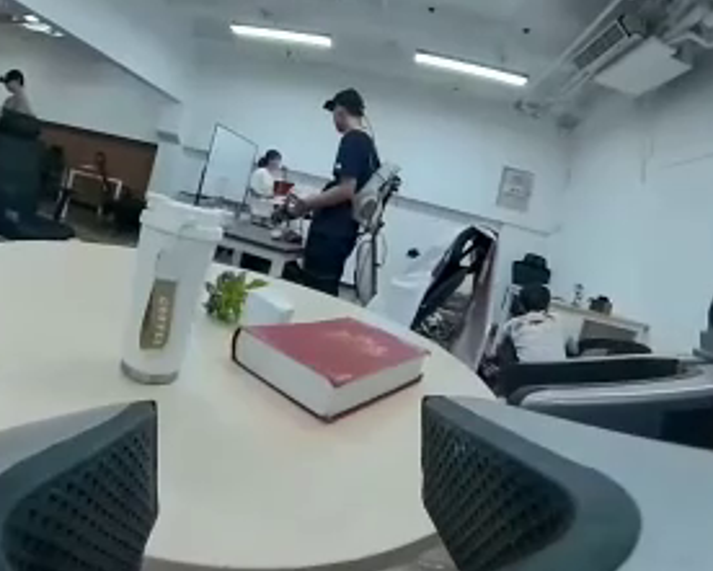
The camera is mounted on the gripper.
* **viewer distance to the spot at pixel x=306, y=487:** 32.4 cm
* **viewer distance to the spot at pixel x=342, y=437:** 42.5 cm
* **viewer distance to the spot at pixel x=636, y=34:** 252.7 cm
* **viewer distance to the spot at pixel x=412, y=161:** 541.4 cm
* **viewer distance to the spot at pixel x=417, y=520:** 31.9 cm
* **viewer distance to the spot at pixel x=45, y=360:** 34.7 cm
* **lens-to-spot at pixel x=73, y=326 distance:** 44.4 cm
